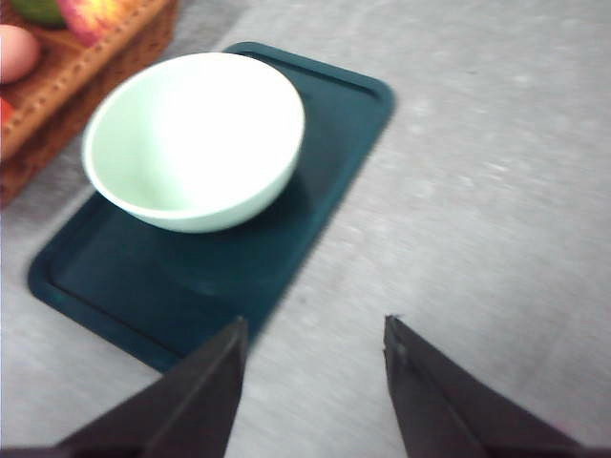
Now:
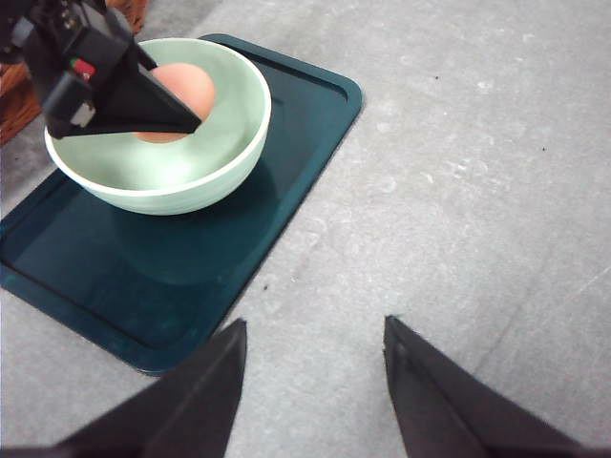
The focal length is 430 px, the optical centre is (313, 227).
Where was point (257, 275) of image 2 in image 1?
[295, 288]
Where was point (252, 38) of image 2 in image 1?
[281, 44]
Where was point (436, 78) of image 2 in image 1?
[472, 74]
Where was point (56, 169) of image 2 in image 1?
[96, 191]
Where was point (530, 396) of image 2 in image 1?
[580, 410]
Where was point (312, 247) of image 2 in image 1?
[348, 258]
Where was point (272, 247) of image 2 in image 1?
[307, 259]
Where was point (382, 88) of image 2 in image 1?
[414, 87]
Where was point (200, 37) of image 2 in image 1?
[227, 48]
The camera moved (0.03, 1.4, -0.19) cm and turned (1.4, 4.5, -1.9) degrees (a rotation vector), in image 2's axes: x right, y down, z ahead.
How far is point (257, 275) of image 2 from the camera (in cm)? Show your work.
Match in image 1: (295, 288)
Lens distortion: small
Corrected for the turn = (295, 288) rotated by (-1.4, -4.5, 1.9) degrees = (259, 298)
Parallax in y = 298 - 275 = 23 px
Pixels from centre = 298 - 227 = 71 px
Depth = (focal length × move down - pixels from centre × move ahead) / parallax = (430 × 1.4 - 71 × (-0.19)) / 23 = (602 - (-13.49)) / 23 = 615.49 / 23 = 26.8 cm
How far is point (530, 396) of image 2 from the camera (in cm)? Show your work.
Match in image 1: (580, 410)
Lens distortion: small
Corrected for the turn = (580, 410) rotated by (-1.4, -4.5, 1.9) degrees = (532, 422)
Parallax in y = 422 - 396 = 26 px
Pixels from centre = 422 - 227 = 195 px
Depth = (focal length × move down - pixels from centre × move ahead) / parallax = (430 × 1.4 - 195 × (-0.19)) / 26 = (602 - (-37.05)) / 26 = 639.05 / 26 = 24.6 cm
